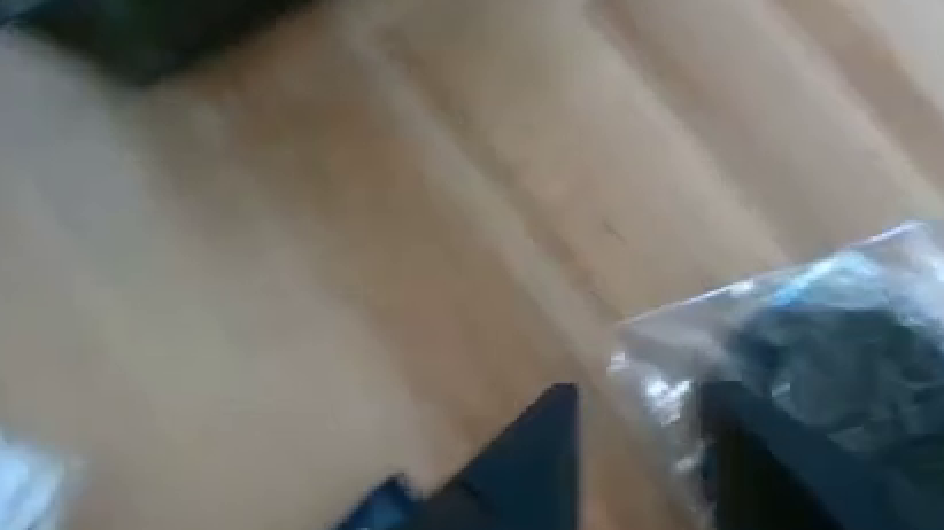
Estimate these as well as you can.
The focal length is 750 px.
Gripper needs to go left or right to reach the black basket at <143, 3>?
left
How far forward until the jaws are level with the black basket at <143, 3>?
approx. 0.06 m
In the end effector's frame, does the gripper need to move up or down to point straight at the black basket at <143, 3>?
up
